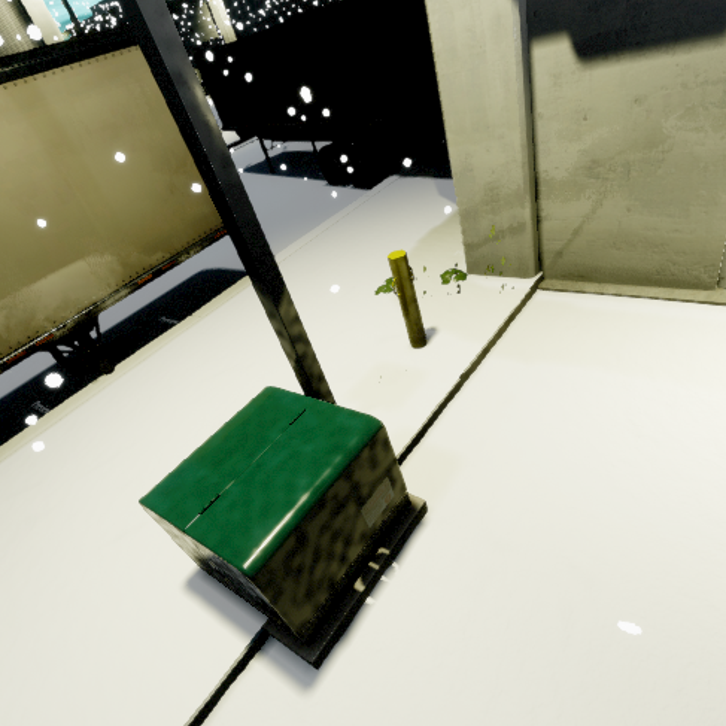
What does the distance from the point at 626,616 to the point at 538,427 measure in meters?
1.83

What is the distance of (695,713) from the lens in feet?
7.78

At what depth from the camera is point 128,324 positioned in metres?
9.76

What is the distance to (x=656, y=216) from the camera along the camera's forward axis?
204 inches

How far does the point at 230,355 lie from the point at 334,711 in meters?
4.97

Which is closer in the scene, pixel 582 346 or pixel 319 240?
pixel 582 346

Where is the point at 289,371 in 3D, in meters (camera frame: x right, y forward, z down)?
(-0.91, 6.14, 0.14)

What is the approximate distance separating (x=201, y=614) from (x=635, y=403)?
4160mm

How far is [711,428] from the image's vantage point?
3.82 meters

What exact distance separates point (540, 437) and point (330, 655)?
2556 mm

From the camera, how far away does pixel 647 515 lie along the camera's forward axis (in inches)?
133

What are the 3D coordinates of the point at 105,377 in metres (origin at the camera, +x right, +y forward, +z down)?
(-3.87, 7.42, 0.27)

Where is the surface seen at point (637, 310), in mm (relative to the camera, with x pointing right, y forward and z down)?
(3148, 5380, -577)

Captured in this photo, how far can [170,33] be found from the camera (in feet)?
9.82

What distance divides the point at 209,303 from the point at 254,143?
688 inches

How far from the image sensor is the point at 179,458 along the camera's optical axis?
5.32m

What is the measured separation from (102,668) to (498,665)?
2.93m

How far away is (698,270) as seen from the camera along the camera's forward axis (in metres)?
5.20

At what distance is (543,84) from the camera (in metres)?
5.16

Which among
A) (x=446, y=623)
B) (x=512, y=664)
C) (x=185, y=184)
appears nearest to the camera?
(x=512, y=664)

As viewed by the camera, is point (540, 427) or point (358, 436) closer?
point (358, 436)

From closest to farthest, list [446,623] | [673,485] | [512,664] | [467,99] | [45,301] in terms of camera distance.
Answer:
[512,664] < [446,623] < [673,485] < [467,99] < [45,301]

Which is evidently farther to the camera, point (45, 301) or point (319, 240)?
point (319, 240)
